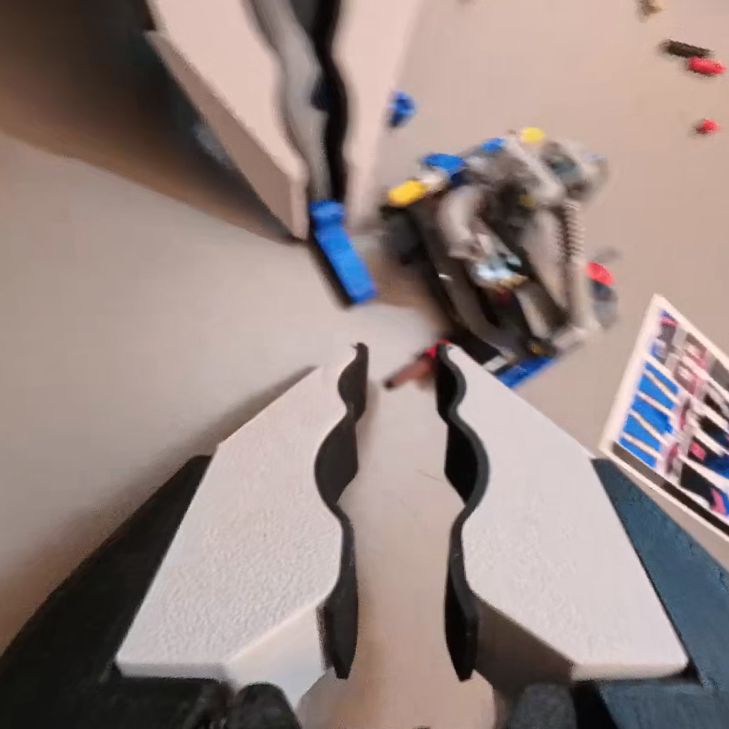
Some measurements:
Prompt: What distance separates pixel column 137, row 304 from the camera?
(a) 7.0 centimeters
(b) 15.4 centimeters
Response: b

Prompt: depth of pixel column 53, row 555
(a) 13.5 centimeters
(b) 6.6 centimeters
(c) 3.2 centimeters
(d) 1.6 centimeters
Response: a

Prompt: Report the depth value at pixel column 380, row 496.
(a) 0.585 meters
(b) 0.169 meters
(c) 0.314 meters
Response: b

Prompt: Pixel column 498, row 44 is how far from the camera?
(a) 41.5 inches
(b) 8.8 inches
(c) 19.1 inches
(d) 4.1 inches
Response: b

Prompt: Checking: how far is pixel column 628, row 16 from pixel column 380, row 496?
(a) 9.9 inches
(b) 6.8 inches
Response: a

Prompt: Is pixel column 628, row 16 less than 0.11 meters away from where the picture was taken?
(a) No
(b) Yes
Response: a

